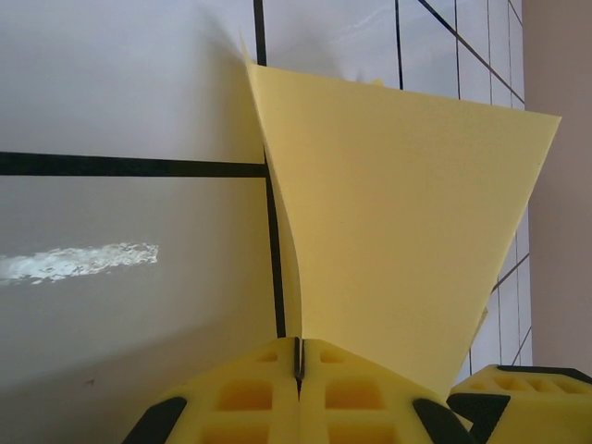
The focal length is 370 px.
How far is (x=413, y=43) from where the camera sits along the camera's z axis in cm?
19.7

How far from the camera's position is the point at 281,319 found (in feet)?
0.375

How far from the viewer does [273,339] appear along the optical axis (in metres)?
0.111

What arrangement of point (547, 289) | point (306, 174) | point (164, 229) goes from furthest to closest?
1. point (547, 289)
2. point (306, 174)
3. point (164, 229)

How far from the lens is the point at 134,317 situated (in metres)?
0.078

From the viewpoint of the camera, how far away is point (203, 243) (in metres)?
0.092

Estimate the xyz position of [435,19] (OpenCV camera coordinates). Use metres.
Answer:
(0.087, -0.126, 0.223)

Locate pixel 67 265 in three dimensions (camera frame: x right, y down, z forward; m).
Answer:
(-0.043, 0.008, 0.069)

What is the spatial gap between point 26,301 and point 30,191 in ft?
0.064

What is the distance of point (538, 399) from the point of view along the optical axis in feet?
0.429

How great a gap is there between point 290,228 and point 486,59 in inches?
11.90

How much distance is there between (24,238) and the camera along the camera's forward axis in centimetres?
6.3

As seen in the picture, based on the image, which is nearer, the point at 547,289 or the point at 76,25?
the point at 76,25

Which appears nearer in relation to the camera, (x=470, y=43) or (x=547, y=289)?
(x=470, y=43)

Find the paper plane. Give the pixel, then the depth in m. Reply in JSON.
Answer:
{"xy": [398, 213], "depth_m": 0.133}

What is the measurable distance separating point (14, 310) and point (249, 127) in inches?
2.74

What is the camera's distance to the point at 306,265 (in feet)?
0.405
